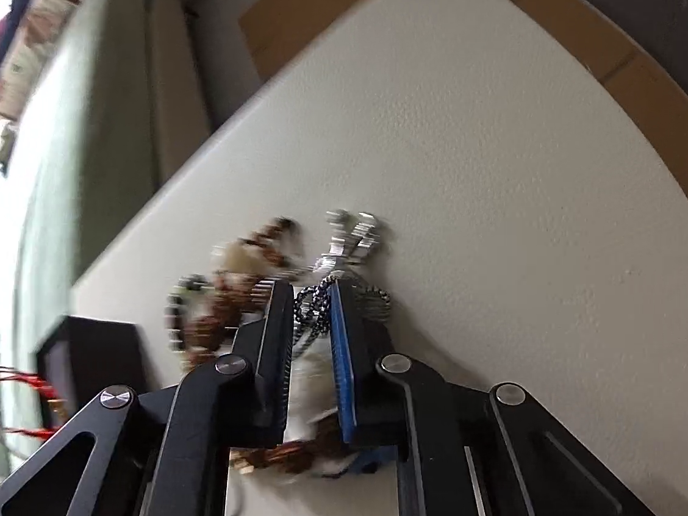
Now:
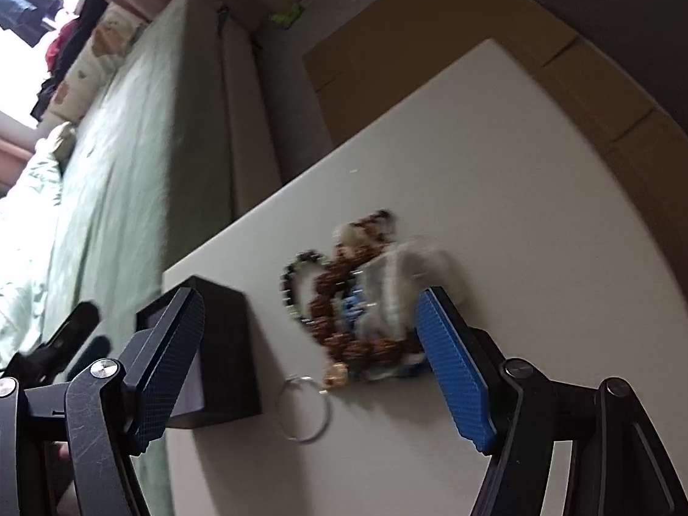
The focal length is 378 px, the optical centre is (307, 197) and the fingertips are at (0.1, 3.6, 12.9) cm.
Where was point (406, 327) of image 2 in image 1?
[311, 424]
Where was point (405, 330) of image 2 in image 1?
[313, 427]
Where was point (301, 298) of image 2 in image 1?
[192, 340]
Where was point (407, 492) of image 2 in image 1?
out of view
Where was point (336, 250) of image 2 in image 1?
[219, 280]
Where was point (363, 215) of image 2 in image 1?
[257, 224]
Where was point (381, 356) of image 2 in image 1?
[284, 459]
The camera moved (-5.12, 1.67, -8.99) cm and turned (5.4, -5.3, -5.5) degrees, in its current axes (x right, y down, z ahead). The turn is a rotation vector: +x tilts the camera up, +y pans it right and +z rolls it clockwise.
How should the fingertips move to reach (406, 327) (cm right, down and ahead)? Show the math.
In image 1: (311, 424)
Lens distortion: too large to triangulate
Depth ~ 19.2 cm
Right of the camera ~ 5.4 cm
Down from the camera ~ 7.1 cm
From the fingertips = (right, down, depth) - fingertips = (5.4, 7.1, 19.2) - (0.1, 3.6, 12.9) = (5.3, 3.5, 6.3) cm
Would the fingertips close on that exact spot? no
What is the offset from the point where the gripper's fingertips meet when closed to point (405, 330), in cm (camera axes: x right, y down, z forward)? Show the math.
In image 1: (313, 427)
Lens distortion: too large to triangulate
Depth ~ 19.2 cm
Right of the camera ~ 5.4 cm
Down from the camera ~ 7.3 cm
From the fingertips = (right, down, depth) - fingertips = (5.4, 7.3, 19.2) - (0.1, 3.6, 12.9) = (5.3, 3.7, 6.3) cm
Would the fingertips close on that exact spot? no
